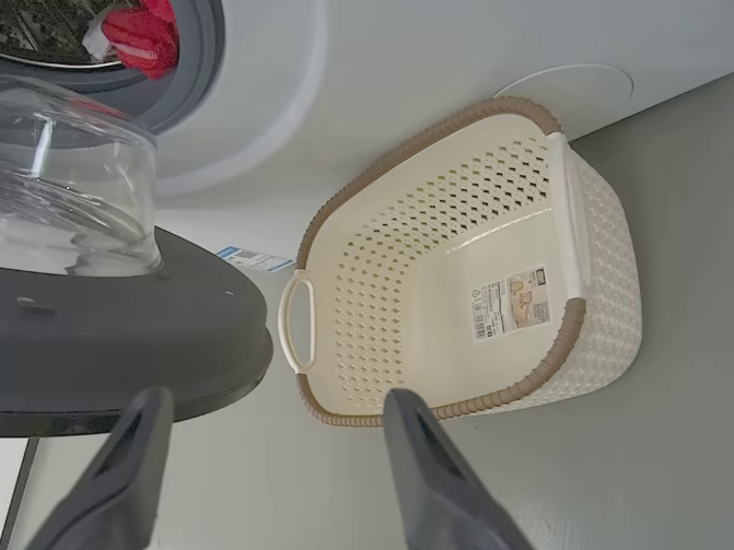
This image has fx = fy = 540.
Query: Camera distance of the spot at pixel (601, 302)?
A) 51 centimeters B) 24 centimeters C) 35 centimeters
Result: C
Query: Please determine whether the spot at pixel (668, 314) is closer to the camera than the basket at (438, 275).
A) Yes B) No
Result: A
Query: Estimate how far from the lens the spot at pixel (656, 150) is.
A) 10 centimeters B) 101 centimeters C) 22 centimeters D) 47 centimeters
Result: D
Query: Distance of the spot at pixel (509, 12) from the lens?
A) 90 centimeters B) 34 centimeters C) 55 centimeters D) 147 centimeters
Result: B
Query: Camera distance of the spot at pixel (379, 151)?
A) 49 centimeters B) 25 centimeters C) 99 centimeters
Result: A
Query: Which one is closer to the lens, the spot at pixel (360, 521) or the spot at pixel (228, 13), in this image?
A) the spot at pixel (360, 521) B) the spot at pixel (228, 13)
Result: B
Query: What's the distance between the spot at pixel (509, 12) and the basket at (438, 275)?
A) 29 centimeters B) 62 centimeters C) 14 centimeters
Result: A
